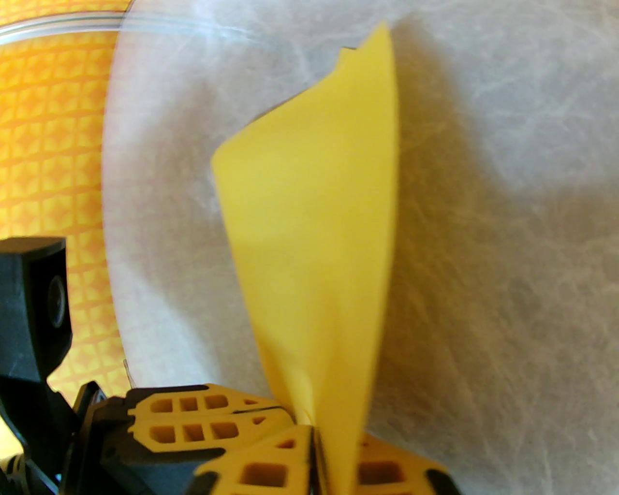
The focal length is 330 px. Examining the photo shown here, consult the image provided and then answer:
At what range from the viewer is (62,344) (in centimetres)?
8.5

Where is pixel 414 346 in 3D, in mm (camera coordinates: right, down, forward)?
(26, 21, 80)

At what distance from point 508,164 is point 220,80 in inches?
5.04

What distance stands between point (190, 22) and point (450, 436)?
245 millimetres

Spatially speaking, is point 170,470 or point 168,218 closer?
point 170,470

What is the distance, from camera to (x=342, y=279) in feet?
0.302

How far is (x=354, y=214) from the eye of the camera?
3.35 inches

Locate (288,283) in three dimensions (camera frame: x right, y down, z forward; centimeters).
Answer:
(-0.8, 0.6, 10.9)

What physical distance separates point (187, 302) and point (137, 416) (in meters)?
0.097

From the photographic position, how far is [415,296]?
7.8 centimetres

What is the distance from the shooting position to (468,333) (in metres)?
0.068

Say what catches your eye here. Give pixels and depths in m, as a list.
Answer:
- sheet (319, 218): 0.094 m

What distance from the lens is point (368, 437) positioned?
78 millimetres

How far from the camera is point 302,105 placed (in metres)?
0.091

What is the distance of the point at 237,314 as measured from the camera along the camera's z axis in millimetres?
145

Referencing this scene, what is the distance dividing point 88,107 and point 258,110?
22.55 inches

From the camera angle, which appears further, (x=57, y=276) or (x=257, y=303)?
(x=257, y=303)

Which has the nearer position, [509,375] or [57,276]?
[509,375]
